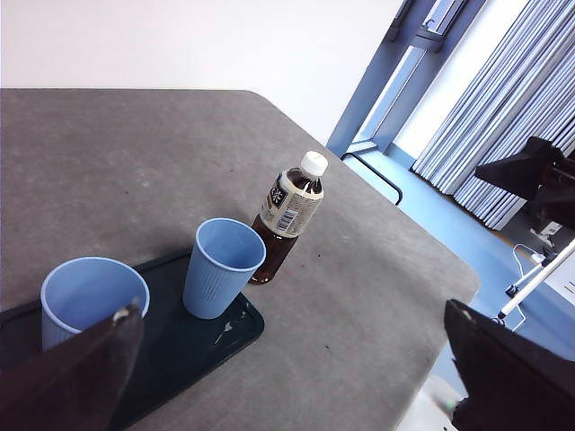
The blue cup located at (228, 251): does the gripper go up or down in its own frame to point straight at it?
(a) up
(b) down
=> (b) down
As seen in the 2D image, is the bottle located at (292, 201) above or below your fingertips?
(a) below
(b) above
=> (b) above
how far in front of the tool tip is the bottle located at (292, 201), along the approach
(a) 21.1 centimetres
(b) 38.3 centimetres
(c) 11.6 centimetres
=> (b) 38.3 centimetres
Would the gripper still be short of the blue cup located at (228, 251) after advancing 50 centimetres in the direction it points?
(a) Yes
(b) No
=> (b) No
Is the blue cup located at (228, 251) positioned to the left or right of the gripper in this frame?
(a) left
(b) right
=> (a) left
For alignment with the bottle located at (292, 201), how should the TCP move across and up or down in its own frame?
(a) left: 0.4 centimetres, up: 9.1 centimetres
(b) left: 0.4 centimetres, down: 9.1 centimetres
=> (b) left: 0.4 centimetres, down: 9.1 centimetres
